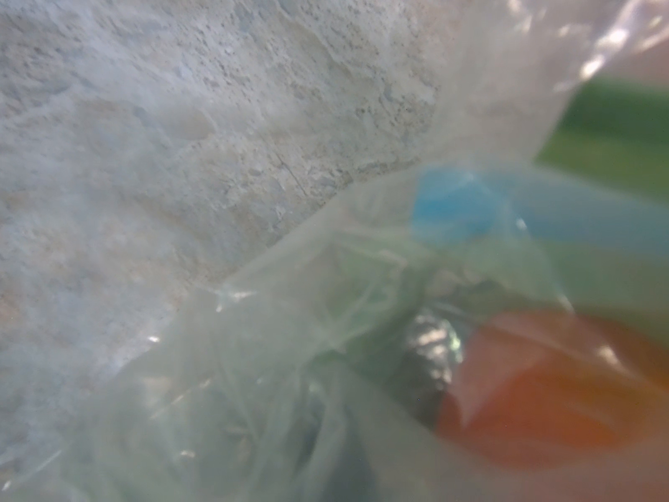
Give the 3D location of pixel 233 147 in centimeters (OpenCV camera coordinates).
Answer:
(-3.5, -3.3, 9.7)

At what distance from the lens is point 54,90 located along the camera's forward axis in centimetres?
8.6

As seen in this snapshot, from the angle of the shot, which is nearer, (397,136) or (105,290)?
(105,290)

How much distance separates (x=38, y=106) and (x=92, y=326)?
2.57 inches

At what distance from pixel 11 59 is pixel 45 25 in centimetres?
1.4

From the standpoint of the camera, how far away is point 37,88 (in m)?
0.085

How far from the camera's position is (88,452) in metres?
0.087

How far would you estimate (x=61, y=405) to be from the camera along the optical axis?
85 millimetres

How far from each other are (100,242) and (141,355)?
3.6 centimetres

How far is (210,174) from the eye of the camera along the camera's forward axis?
0.095 meters

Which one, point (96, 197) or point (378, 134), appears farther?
point (378, 134)

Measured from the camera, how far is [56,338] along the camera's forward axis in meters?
0.085

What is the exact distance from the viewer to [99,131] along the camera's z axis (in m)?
0.088

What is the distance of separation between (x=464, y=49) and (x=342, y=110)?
0.058 metres

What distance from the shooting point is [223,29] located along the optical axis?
9.6 centimetres

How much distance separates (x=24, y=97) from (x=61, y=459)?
105 millimetres

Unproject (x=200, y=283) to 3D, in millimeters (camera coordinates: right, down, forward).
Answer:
(-45, 10, 94)

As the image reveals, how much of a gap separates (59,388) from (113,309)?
2.7cm

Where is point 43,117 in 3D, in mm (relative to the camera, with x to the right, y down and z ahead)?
(-89, -38, 85)

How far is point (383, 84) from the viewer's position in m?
0.109
